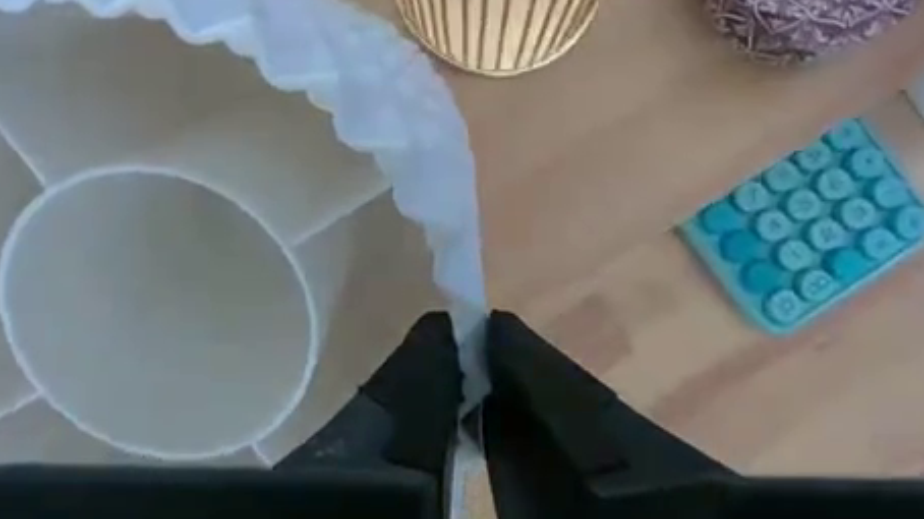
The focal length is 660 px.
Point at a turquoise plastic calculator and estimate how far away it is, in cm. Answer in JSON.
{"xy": [825, 220], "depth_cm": 35.2}
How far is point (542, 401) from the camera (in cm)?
7.2
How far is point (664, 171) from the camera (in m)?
0.25
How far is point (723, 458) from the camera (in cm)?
38.3
